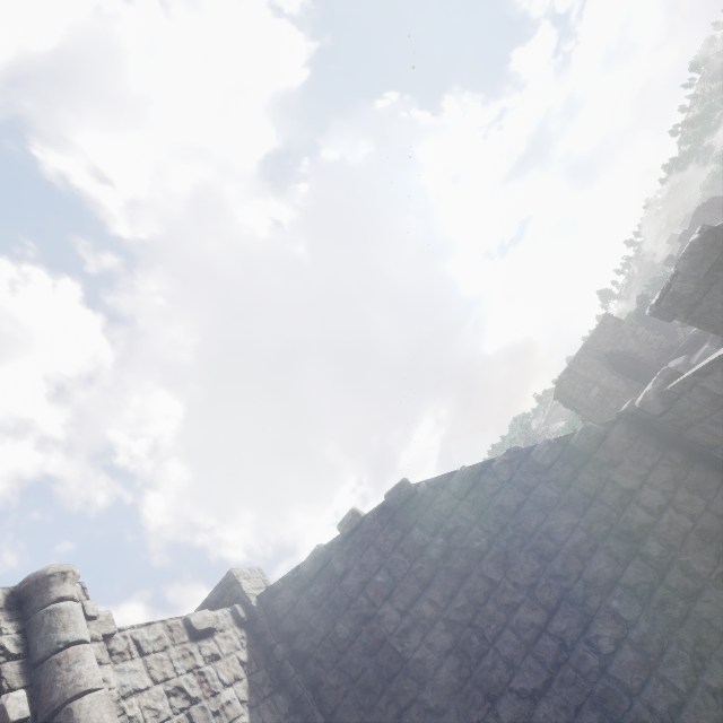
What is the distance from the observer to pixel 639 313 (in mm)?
68625

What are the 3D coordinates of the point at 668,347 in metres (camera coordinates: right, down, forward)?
(19.74, -0.91, 23.27)

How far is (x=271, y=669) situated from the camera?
7.33m

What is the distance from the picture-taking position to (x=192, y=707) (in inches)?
215

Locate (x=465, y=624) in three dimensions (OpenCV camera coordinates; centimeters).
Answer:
(200, 503, 692)

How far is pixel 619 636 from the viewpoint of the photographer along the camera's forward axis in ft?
20.2

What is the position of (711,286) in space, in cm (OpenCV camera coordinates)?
(384, -83, 397)

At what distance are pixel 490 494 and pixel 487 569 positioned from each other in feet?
4.79

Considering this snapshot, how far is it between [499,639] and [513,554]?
1.48m

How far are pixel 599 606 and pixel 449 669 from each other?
295 cm

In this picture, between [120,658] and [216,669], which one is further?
[216,669]

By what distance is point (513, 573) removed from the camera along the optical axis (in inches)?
278

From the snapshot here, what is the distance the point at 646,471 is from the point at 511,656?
172 inches

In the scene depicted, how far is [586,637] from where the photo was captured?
6289mm

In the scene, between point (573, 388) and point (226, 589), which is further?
point (573, 388)

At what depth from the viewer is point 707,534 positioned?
6.46m

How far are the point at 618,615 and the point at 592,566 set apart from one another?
30.0 inches

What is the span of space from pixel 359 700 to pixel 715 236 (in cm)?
915

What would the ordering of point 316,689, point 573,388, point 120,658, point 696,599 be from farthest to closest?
point 573,388, point 316,689, point 696,599, point 120,658

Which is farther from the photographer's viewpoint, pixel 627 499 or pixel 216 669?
pixel 627 499

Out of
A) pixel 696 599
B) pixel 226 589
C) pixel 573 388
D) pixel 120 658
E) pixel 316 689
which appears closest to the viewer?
pixel 120 658

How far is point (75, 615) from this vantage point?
468cm

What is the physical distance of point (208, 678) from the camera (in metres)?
6.09
